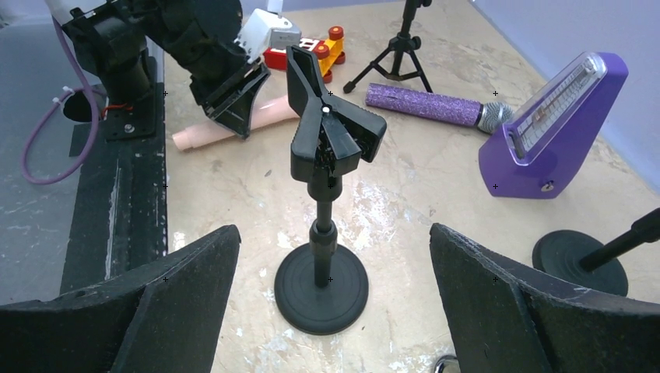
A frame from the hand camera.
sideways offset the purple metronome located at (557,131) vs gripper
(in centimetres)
right 26.6
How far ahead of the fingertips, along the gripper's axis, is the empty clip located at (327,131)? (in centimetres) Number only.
5.6
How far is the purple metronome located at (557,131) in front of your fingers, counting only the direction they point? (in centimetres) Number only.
24.3
